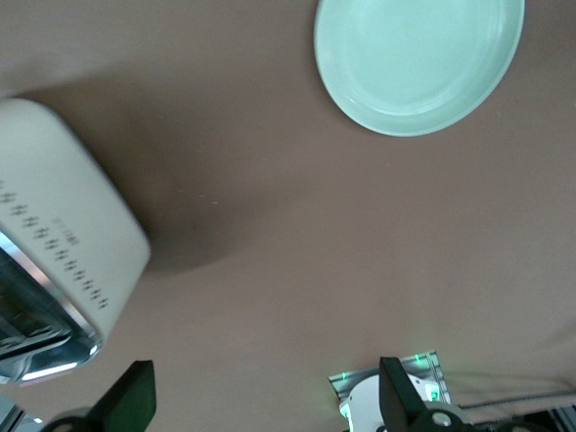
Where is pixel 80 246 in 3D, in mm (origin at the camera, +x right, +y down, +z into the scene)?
(-207, 31, 379)

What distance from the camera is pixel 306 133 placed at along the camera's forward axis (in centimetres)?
44.2

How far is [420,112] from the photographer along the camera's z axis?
416mm

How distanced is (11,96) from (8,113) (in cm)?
6.6

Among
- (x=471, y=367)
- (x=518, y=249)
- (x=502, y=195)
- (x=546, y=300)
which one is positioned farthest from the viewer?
(x=471, y=367)

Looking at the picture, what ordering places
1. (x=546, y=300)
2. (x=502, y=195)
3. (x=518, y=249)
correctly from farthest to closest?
(x=546, y=300) → (x=518, y=249) → (x=502, y=195)

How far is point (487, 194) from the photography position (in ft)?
1.580

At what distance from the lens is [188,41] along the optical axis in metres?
0.392

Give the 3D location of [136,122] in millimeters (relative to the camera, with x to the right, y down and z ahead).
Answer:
(-173, -106, 436)

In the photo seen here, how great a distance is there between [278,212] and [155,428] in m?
0.578

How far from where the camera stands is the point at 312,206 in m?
0.493

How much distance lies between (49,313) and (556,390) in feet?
2.761

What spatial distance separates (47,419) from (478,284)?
0.847 meters

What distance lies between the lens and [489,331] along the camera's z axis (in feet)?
2.013

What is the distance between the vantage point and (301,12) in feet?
1.240

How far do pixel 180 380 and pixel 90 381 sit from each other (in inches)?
6.50

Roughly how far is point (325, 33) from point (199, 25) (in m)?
0.127

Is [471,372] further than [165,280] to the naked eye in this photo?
Yes

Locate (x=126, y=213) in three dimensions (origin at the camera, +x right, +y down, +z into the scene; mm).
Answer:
(-200, -3, 472)

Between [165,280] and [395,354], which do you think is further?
[395,354]

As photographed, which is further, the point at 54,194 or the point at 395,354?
the point at 395,354

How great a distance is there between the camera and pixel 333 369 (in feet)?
2.184

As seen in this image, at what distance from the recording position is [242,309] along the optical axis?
588mm
